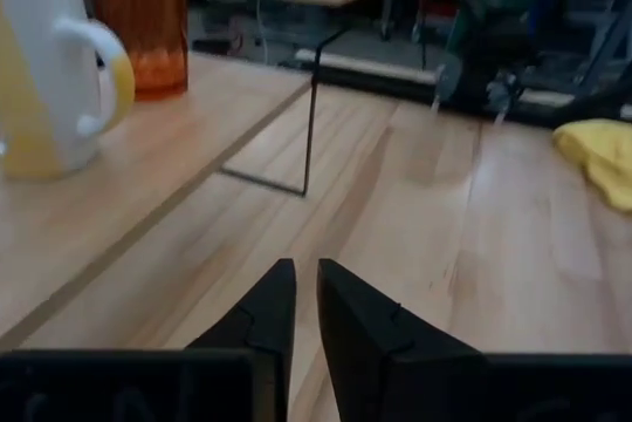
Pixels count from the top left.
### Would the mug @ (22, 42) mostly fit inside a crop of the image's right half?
No.

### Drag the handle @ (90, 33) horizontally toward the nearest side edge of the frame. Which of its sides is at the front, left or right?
Left.

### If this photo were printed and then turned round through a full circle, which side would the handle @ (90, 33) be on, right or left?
Left.

